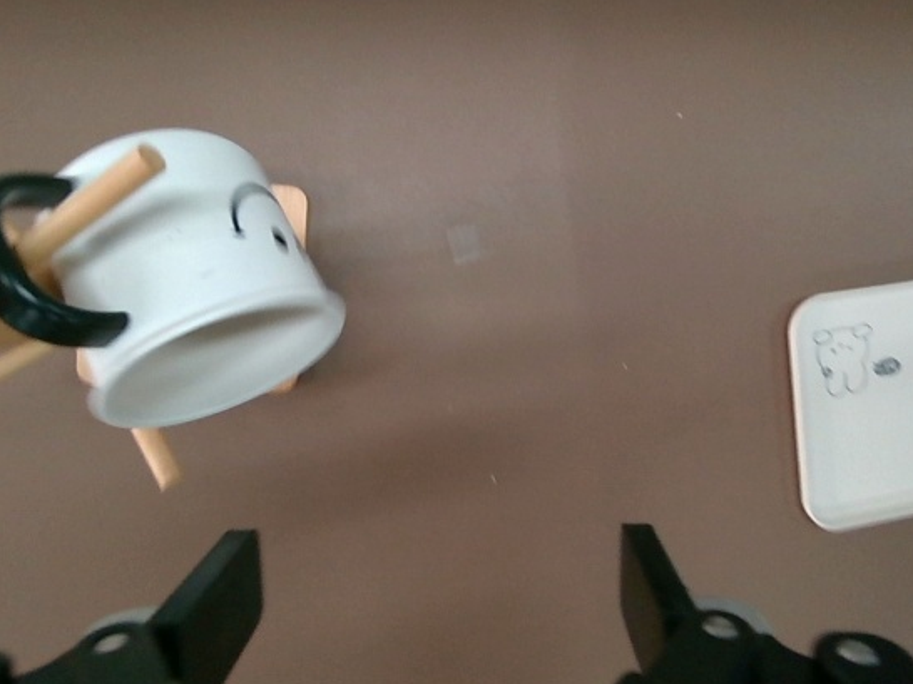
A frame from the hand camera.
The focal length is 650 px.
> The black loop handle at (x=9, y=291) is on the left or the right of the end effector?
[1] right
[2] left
[2] left
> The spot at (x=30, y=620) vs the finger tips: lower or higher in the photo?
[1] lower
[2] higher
[1] lower
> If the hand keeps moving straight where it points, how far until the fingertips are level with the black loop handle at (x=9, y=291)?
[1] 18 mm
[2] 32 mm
[1] 18 mm
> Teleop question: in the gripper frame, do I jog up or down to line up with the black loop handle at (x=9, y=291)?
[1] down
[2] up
[2] up
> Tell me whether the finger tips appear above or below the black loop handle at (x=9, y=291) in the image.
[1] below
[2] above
[1] below
